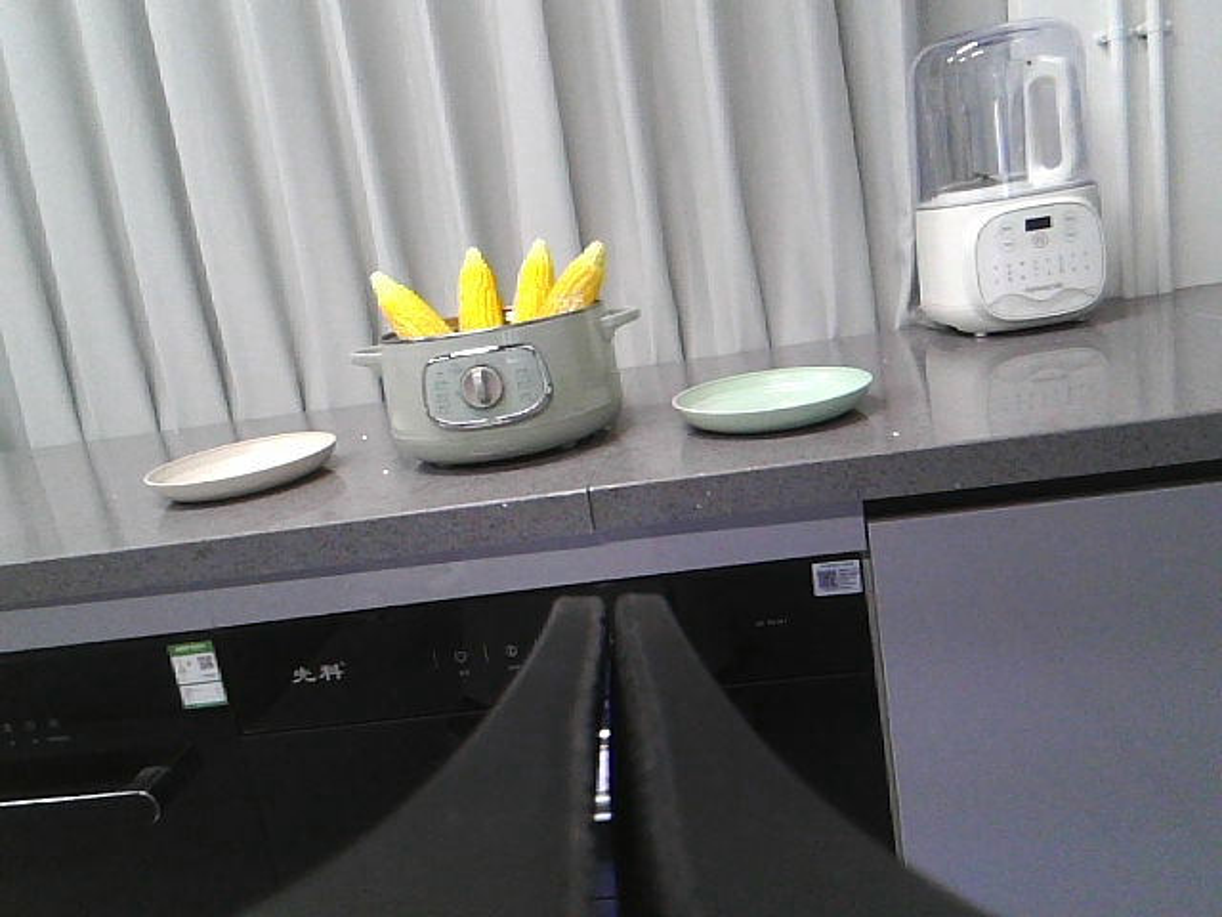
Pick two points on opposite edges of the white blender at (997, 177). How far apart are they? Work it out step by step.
Real size: about 21.9 cm
Endpoints: (917, 186), (1088, 167)
Size in the image = sqrt((1088 - 917)^2 + (186 - 167)^2) = 172 px
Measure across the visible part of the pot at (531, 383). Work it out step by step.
Real size: about 23.3 cm
Endpoints: (389, 407), (617, 369)
Size in the image = sqrt((617 - 389)^2 + (407 - 369)^2) = 231 px
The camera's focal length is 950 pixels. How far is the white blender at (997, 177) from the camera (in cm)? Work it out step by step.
Depth = focal length * real size / size in the image = 950 * 21.9 / 172 = 121.0 cm
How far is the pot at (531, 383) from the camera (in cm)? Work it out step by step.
Depth = focal length * real size / size in the image = 950 * 23.3 / 231 = 95.8 cm
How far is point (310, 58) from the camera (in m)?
1.395
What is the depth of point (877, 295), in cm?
139.2
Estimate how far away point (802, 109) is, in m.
1.336
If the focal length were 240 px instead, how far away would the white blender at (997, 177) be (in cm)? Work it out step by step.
Depth = focal length * real size / size in the image = 240 * 21.9 / 172 = 30.6 cm
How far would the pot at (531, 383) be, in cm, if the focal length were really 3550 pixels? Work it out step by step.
Depth = focal length * real size / size in the image = 3550 * 23.3 / 231 = 358.1 cm
